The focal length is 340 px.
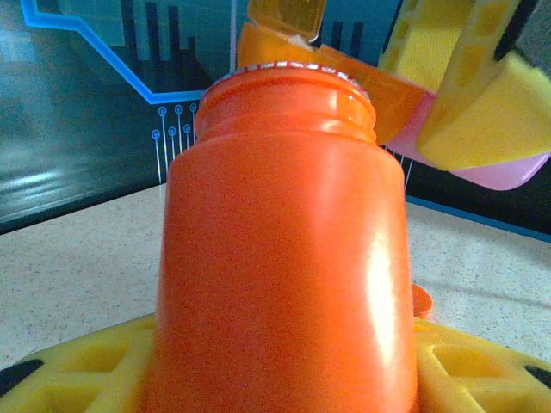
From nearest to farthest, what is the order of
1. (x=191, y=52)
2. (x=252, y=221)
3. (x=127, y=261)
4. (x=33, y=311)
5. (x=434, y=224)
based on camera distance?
(x=252, y=221)
(x=33, y=311)
(x=127, y=261)
(x=434, y=224)
(x=191, y=52)

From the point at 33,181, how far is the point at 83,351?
50.3 cm

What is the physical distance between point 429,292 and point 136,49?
0.549m

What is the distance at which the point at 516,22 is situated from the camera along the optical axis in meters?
0.078

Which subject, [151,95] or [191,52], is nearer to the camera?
[151,95]

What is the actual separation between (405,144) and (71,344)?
107 millimetres

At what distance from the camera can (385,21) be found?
60.3cm

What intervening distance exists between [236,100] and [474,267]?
0.469 m

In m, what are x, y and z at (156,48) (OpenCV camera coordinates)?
(-0.200, -0.264, 0.558)

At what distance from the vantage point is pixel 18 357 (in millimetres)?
268

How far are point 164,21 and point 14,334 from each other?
1.638 feet

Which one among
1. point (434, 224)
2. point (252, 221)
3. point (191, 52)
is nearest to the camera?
point (252, 221)

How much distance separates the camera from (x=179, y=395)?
5.2 cm

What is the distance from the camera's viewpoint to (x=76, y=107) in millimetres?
481

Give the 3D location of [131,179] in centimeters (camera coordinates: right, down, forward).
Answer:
(-25.4, -4.7, 58.9)

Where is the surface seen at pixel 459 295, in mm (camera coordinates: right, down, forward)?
(210, 102, 380)

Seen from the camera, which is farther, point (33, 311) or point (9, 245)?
point (9, 245)

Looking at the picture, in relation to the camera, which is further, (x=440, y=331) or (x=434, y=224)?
(x=434, y=224)

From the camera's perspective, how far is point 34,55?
1.386ft

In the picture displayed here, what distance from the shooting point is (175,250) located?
5.8 centimetres

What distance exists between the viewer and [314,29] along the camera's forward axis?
0.467ft

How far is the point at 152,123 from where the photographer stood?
59.4 cm

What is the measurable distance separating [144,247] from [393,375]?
41.8cm
